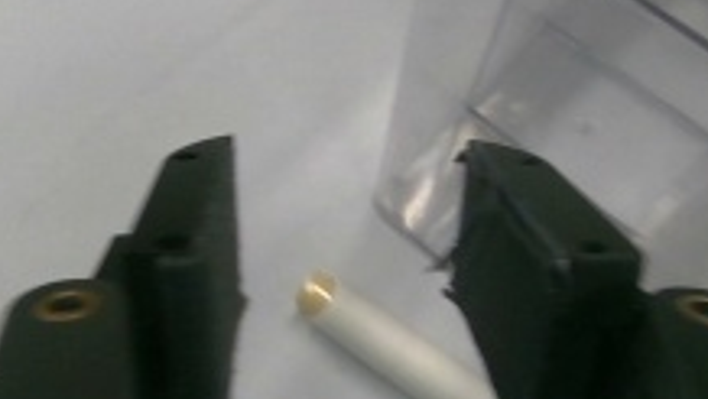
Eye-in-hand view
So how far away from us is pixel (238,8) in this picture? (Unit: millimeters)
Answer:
218 millimetres
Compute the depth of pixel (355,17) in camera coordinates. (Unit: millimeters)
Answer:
219 millimetres
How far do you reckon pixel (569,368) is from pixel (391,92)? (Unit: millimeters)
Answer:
134 millimetres
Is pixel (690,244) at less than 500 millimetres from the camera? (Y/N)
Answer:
Y
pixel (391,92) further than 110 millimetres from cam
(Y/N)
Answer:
Y
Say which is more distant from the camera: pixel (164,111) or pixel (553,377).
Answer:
Pixel (164,111)
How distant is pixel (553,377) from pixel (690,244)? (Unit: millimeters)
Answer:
125 millimetres
